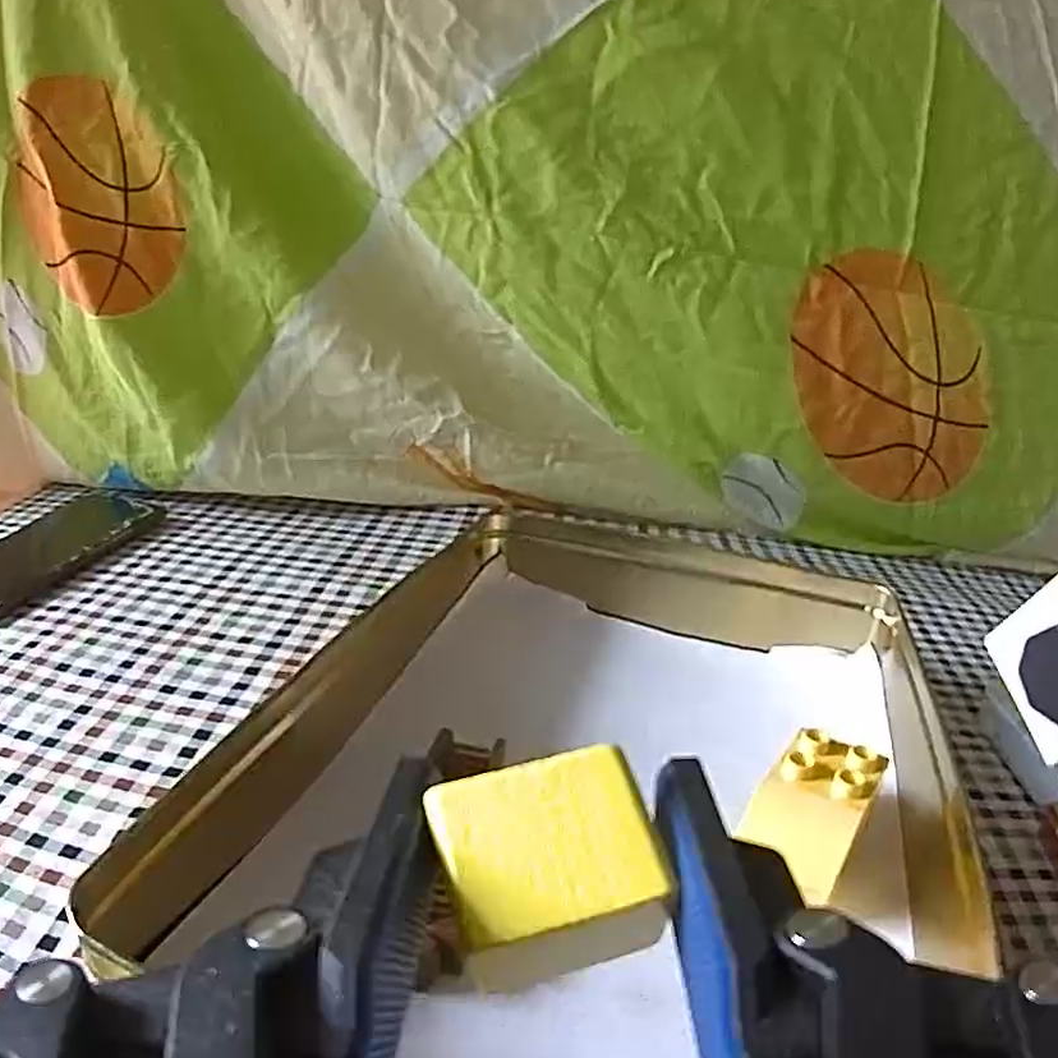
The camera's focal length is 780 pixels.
Would the yellow block at x=551, y=855 go between two walls 4 cm apart?
yes
How far does the yellow block at x=551, y=855 lie from the point of view of this shot?
9.8 cm
How far is the phone at x=18, y=566 from where the picture was taken?
35.7 cm
